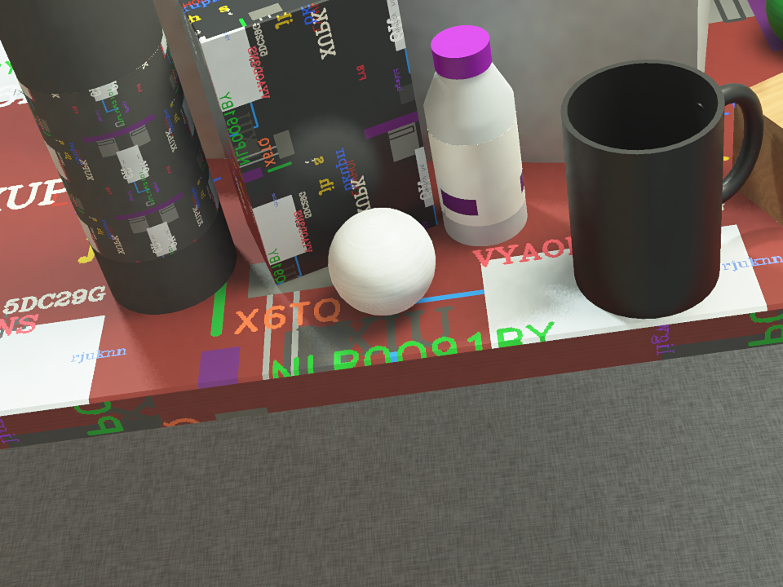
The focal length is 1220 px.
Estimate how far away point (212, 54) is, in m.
0.586
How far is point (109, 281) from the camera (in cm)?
68.8
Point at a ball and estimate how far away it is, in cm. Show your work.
Pixel: (382, 262)
Edge pixels: (328, 261), (435, 261)
Span in the image = 435 - 328 = 107 px
True span ≈ 5.5 cm
Distance = focal length * true span / span in the image = 1220 * 5.5 / 107 = 62.7 cm
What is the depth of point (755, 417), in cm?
162.0
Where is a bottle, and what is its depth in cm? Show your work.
Pixel: (474, 140)
Edge pixels: (459, 26), (486, 245)
Span in the image = sqrt((486 - 459)^2 + (245 - 26)^2) = 221 px
True span ≈ 12.4 cm
Distance = focal length * true span / span in the image = 1220 * 12.4 / 221 = 68.5 cm
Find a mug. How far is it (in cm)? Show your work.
Pixel: (651, 195)
Edge pixels: (657, 60), (678, 313)
Span in the image = sqrt((678 - 657)^2 + (313 - 60)^2) = 254 px
True span ≈ 12.7 cm
Distance = focal length * true span / span in the image = 1220 * 12.7 / 254 = 61.0 cm
